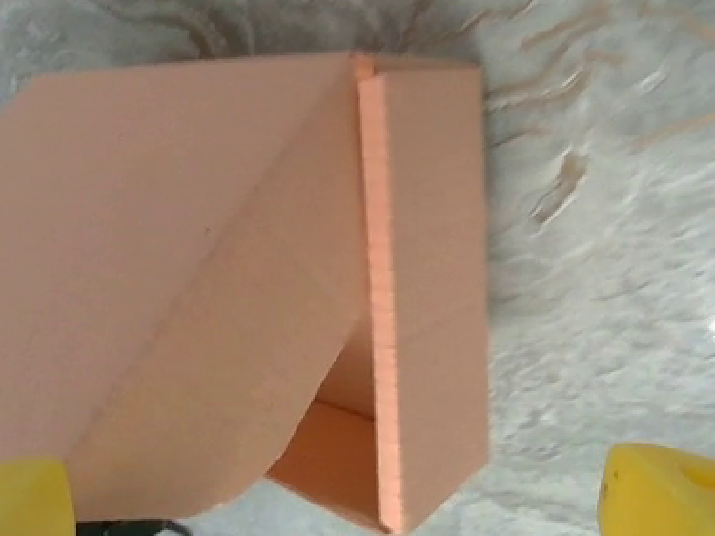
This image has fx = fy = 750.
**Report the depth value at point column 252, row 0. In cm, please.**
about 20.7 cm

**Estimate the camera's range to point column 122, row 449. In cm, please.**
about 12.2 cm

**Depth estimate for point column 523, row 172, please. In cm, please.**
about 18.4 cm

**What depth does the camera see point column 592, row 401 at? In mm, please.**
about 213 mm

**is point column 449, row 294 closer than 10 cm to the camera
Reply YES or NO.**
NO

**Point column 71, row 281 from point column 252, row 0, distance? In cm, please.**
about 10.4 cm

